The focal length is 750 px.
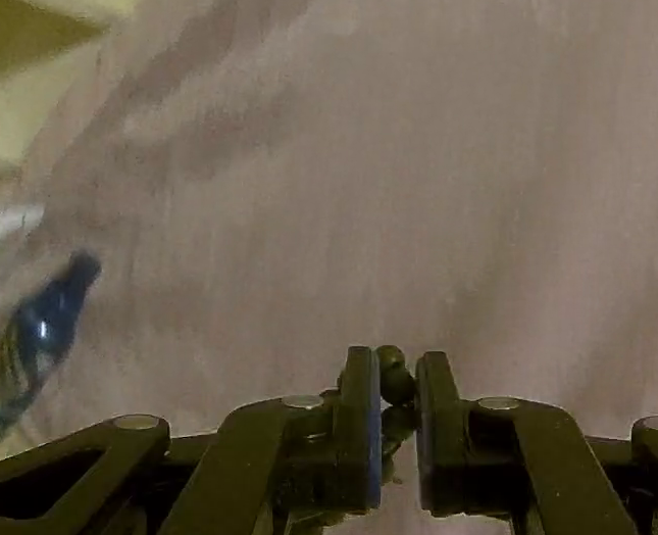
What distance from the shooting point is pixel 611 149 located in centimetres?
35.0

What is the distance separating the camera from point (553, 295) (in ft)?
1.187

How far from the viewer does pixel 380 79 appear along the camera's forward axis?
0.390 m

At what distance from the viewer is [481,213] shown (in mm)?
374

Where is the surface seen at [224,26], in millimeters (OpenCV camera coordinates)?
(-61, -138, 422)

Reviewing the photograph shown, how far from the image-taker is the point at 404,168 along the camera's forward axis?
388 millimetres

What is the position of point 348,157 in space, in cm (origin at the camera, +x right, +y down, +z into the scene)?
(1.0, -5.7, 39.8)

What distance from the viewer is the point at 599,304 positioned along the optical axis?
355 millimetres

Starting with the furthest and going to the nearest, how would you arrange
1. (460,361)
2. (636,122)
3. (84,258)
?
(84,258)
(460,361)
(636,122)

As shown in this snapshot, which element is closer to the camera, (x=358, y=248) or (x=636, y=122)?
(x=636, y=122)

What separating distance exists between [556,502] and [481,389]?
0.311m

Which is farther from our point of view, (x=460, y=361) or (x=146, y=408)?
(x=146, y=408)

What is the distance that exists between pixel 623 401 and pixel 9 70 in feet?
1.492

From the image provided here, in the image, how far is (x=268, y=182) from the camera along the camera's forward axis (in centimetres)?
41.5

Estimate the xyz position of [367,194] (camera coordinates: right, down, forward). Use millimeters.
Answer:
(20, -38, 395)

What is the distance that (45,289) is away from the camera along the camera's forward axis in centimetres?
44.4

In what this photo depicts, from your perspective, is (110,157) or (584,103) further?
(110,157)

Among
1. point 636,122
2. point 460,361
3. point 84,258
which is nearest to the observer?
point 636,122

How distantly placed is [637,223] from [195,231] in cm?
24.0

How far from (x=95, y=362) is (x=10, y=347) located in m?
0.055

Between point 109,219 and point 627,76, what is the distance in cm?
30.8

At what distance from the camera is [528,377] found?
14.42 inches

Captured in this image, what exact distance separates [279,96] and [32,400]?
0.257m
